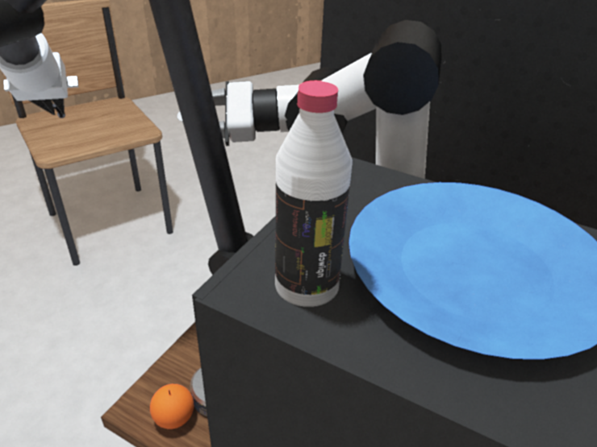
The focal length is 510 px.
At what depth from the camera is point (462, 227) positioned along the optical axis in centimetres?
57.2

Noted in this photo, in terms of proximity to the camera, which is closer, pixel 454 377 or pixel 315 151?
pixel 315 151

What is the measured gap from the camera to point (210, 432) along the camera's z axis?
1.989 feet

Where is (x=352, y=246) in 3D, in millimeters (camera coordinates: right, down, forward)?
(53, 23, 508)

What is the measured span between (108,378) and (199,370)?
930mm

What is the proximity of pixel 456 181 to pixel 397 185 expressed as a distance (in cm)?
43.9

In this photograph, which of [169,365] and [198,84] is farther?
[169,365]

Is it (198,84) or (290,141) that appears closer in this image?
(290,141)

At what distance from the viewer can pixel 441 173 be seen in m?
1.043

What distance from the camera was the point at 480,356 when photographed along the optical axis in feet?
1.419

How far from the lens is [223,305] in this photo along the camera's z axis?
470mm

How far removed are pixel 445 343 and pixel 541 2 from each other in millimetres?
633

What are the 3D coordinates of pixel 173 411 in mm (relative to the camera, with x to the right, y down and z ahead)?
(-175, 263, 719)

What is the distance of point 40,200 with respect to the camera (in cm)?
232.2

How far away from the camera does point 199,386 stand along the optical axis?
0.768 m

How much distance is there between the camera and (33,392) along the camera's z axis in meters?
1.533

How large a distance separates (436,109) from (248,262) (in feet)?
2.016
